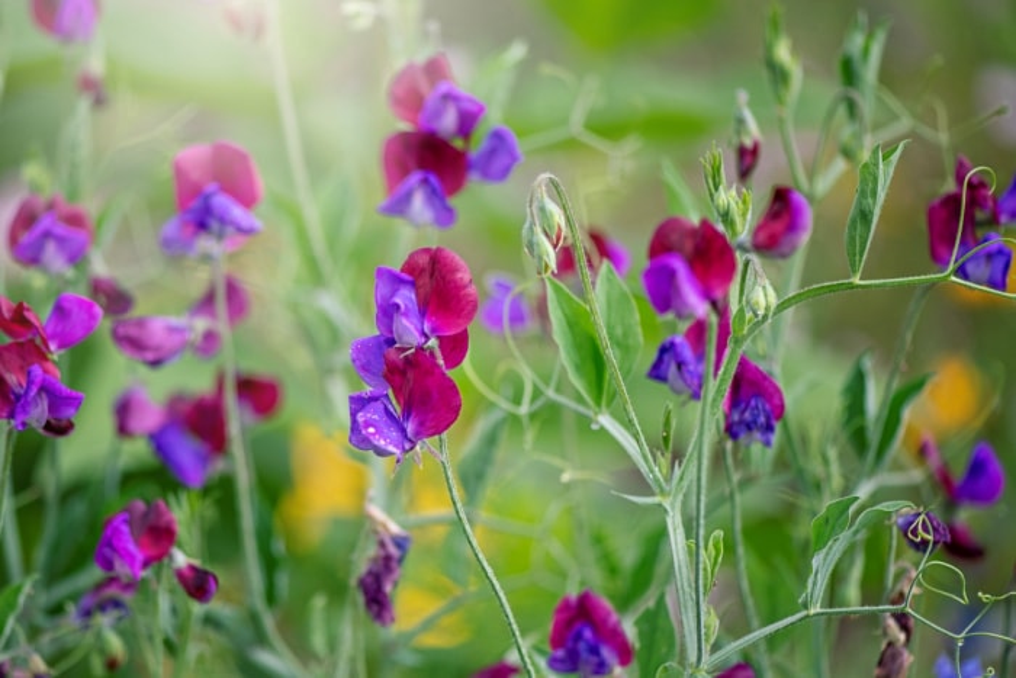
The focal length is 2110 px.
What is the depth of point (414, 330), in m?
0.634
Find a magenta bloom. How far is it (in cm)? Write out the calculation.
Location: (212, 199)
Endpoints: (193, 254), (231, 144)
Size in pixels = sqrt((231 - 193)**2 + (254 - 144)**2) = 116 px
True size ~ 4.4 cm
Depth = focal length * true size / size in pixels = 2110 * 4.4 / 116 = 80.0 cm
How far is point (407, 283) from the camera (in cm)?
63.9
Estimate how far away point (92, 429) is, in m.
1.017
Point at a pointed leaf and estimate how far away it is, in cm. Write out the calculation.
Location: (619, 323)
Endpoints: (608, 262), (608, 405)
Size in pixels = 405 - 262 = 143 px
True size ~ 4.7 cm
Depth = focal length * true size / size in pixels = 2110 * 4.7 / 143 = 69.3 cm
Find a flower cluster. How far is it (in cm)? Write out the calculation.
Location: (697, 293)
Endpoints: (665, 221), (749, 439)
Size in pixels = sqrt((749 - 665)**2 + (439 - 221)**2) = 234 px
True size ~ 7.5 cm
Depth = focal length * true size / size in pixels = 2110 * 7.5 / 234 = 67.6 cm
